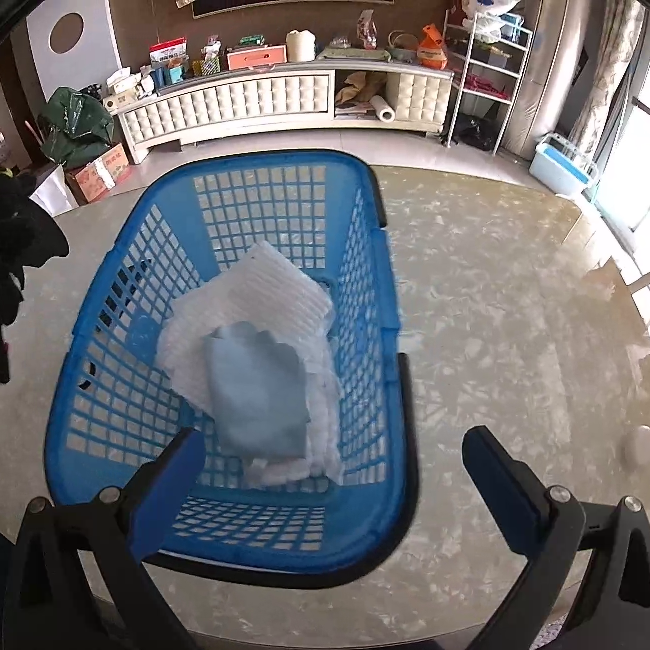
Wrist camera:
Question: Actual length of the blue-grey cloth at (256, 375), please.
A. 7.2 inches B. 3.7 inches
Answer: B

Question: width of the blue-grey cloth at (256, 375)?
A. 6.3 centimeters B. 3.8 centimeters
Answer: A

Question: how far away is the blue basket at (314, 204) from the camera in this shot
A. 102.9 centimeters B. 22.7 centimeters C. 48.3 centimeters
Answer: B

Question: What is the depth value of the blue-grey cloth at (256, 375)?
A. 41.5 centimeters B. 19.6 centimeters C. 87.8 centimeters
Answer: B

